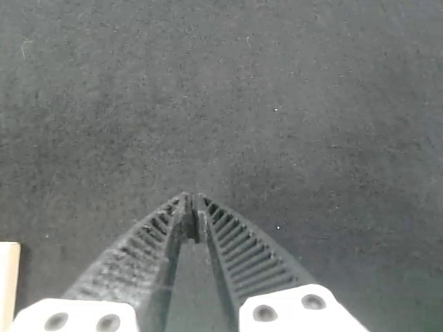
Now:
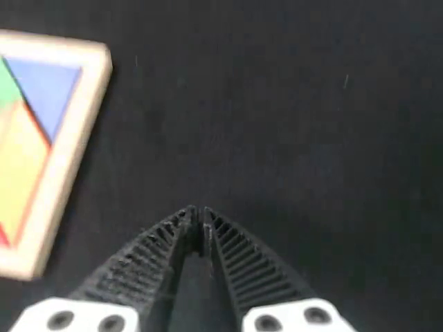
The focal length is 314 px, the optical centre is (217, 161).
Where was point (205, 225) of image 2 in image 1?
on the gripper
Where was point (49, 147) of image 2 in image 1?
out of view
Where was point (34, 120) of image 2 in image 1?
out of view
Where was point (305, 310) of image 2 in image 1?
on the gripper
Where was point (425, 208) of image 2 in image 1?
out of view
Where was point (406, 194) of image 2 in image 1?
out of view
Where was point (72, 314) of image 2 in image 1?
on the gripper
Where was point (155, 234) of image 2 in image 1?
on the gripper
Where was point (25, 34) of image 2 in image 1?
out of view
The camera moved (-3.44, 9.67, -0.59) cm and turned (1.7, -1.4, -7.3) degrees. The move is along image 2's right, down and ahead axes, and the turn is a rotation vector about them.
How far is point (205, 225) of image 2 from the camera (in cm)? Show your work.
Match in image 1: it moves with the camera, so can't triangulate
Estimated depth ≈ 11.7 cm
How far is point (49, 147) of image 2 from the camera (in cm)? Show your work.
Match in image 1: out of view, so can't triangulate
Estimated depth ≈ 15.2 cm
